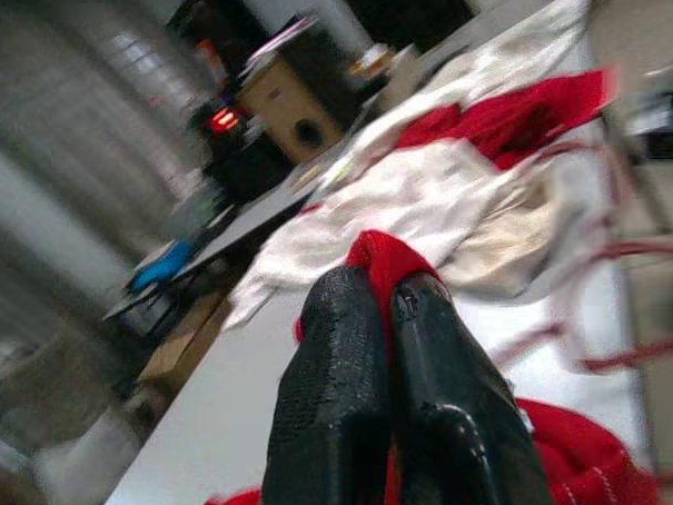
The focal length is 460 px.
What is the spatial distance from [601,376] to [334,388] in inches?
11.25

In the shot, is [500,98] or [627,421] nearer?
[627,421]

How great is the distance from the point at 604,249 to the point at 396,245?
0.35 meters

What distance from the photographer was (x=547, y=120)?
0.55 m

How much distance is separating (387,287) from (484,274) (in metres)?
0.35

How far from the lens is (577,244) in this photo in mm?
389

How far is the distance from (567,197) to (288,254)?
18.60 inches

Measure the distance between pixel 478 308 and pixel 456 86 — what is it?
0.48 metres

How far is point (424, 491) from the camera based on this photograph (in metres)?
0.06

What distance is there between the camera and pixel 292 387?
6.4cm

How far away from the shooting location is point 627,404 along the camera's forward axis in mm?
262

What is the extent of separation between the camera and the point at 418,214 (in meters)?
0.51

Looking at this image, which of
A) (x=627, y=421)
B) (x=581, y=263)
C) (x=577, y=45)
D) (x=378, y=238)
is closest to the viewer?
(x=378, y=238)

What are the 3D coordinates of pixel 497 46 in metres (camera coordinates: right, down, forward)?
(0.297, -0.380, 0.825)

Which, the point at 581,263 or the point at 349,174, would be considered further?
the point at 349,174

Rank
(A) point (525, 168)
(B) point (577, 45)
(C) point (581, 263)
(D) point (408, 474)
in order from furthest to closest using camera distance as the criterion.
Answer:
(B) point (577, 45), (A) point (525, 168), (C) point (581, 263), (D) point (408, 474)

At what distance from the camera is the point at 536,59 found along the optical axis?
731 mm

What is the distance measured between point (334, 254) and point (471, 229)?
25.0 centimetres

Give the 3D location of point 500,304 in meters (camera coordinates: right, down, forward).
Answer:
(0.144, 0.046, 0.398)

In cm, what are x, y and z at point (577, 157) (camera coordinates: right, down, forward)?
(26.1, -10.3, 48.4)

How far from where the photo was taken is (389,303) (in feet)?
0.25

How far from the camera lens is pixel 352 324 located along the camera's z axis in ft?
0.22
